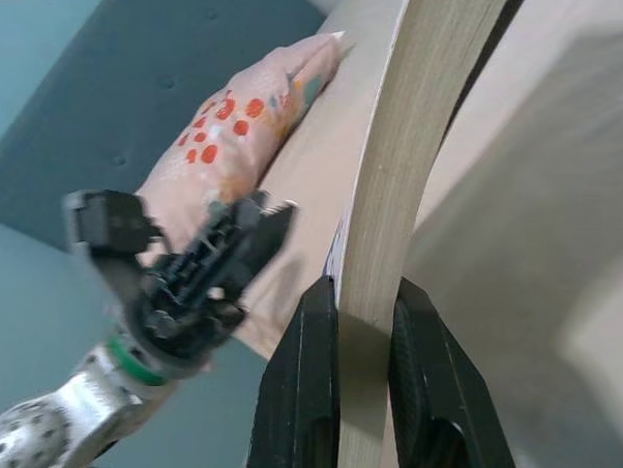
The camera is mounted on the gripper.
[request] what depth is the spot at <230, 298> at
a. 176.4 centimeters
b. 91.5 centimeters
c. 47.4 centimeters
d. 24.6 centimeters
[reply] d
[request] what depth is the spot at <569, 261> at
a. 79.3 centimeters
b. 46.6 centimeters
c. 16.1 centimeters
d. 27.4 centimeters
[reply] c
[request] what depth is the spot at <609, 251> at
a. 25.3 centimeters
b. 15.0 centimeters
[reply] b
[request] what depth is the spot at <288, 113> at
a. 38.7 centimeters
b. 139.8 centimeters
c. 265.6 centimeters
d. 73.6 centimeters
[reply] d
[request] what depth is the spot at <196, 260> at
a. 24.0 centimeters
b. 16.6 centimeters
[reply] a
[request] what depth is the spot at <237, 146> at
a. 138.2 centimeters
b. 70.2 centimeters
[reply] b
